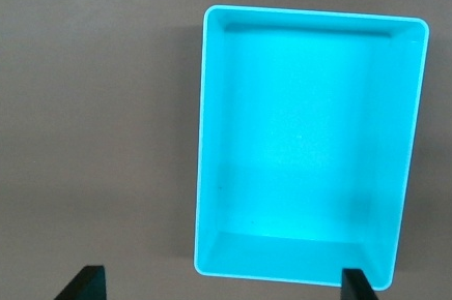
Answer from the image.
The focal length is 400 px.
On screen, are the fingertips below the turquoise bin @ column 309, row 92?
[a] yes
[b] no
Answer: a
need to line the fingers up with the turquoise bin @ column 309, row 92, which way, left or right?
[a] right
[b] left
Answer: a
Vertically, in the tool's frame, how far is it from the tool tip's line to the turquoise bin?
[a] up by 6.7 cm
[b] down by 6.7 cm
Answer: a
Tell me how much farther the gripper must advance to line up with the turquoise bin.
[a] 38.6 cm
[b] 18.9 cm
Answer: a
